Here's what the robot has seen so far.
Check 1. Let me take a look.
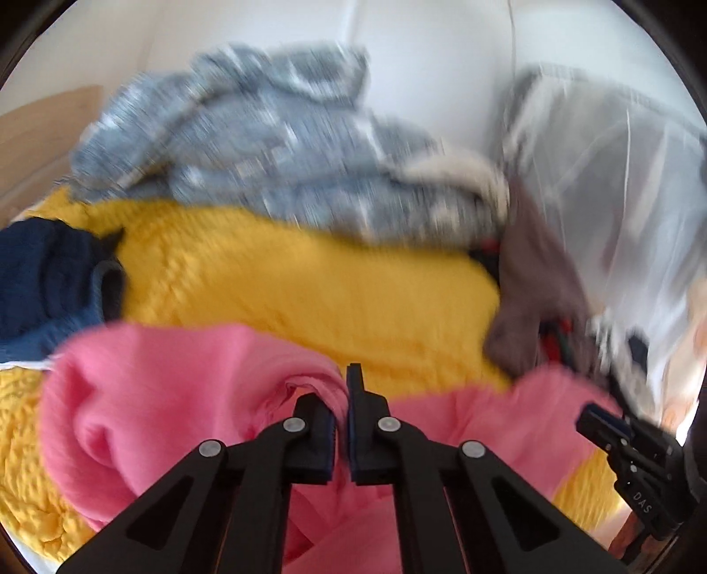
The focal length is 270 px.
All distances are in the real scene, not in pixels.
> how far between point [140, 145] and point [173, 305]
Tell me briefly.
10.8 inches or so.
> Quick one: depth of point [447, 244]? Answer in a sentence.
The depth is 22.7 inches.
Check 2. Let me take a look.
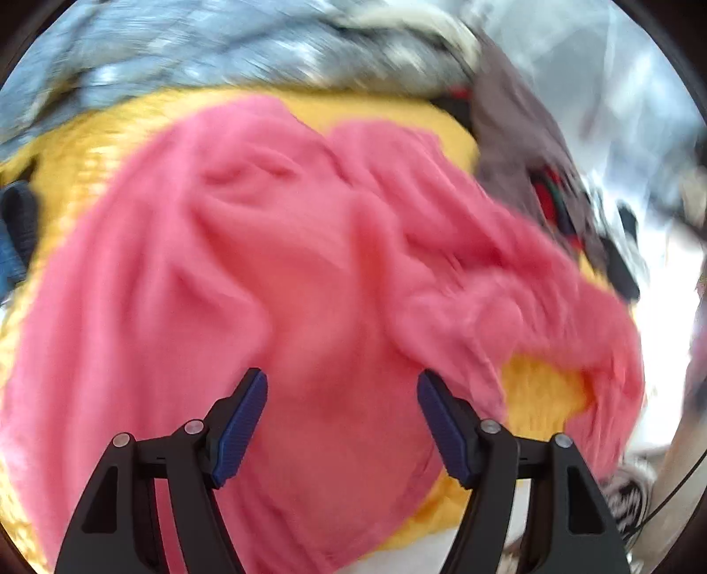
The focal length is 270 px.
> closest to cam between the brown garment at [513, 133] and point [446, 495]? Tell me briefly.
Looks like point [446, 495].
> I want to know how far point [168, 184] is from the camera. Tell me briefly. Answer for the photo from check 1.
18.8 inches.
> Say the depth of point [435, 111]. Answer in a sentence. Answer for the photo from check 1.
Its depth is about 40.6 inches.
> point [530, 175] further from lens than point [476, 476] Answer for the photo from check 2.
Yes.
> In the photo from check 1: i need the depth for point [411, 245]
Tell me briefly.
Estimated at 21.9 inches.
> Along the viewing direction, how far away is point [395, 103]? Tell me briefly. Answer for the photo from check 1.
Roughly 38.9 inches.
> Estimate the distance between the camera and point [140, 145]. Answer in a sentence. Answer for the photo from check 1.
Its depth is about 11.3 inches.
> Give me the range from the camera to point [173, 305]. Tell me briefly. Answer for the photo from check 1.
11.8 inches.
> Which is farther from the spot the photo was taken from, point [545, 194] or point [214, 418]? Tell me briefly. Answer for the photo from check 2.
Point [545, 194].
